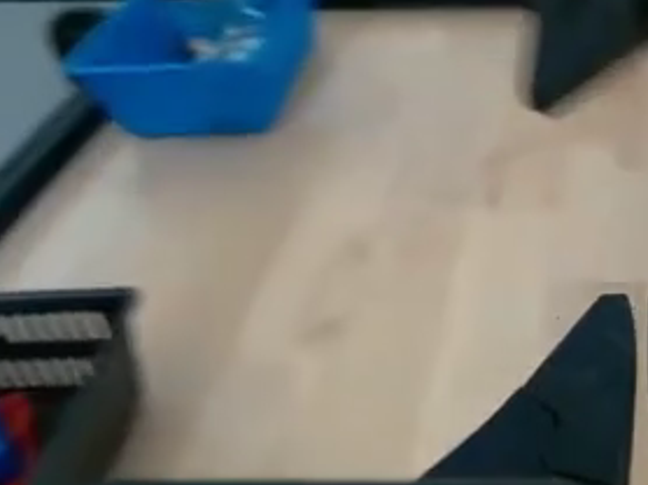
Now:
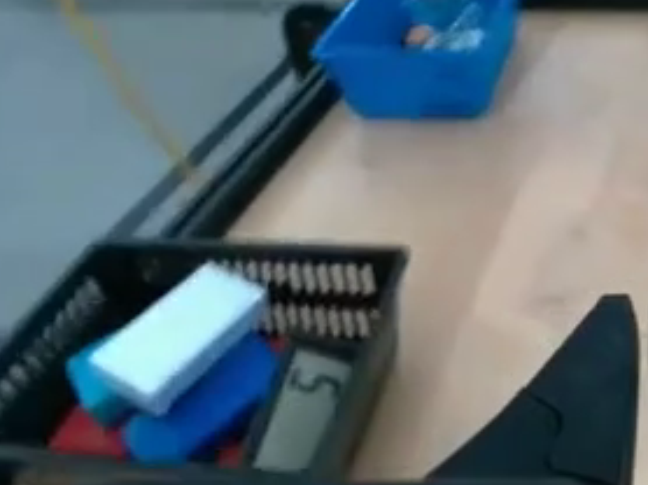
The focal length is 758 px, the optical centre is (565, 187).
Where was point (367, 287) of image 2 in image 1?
[94, 334]
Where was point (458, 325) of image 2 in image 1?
[221, 362]
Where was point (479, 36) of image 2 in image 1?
[256, 45]
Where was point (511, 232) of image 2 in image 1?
[288, 254]
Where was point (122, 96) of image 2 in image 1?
out of view
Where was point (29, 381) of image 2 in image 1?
out of view
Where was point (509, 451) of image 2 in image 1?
on the gripper
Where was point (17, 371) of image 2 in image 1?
out of view
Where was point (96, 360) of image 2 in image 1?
out of view
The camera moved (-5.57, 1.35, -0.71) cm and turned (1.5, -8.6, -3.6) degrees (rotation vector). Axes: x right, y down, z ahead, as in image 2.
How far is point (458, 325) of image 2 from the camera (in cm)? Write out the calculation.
Same point in image 1: (221, 362)
Lens distortion: small
Without the rotation = (221, 362) rotated by (-1.5, 8.6, 3.6) degrees = (339, 355)
Shift in x = 339 - 458 = -119 px
Pixels from centre = 339 - 565 = -226 px
Depth = (focal length * move right - pixels from centre * move ahead) / shift = (758 * (-5.57) - (-226) * (-0.71)) / (-119) = (-4222.06 - 160.46) / (-119) = -4382.52 / (-119) = 36.8 cm
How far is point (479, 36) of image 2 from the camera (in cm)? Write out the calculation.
Same point in image 1: (256, 45)
Lens distortion: small
Without the rotation = (256, 45) rotated by (-1.5, 8.6, 3.6) degrees = (391, 57)
Shift in x = 391 - 479 = -88 px
Pixels from centre = 391 - 565 = -174 px
Depth = (focal length * move right - pixels from centre * move ahead) / shift = (758 * (-5.57) - (-174) * (-0.71)) / (-88) = (-4222.06 - 123.54) / (-88) = -4345.6 / (-88) = 49.4 cm
